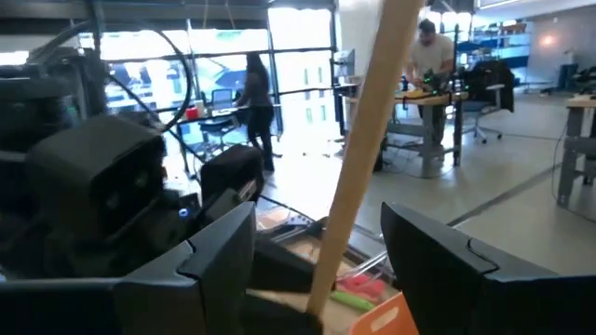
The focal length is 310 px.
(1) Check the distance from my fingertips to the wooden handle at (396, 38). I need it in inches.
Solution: 2.5
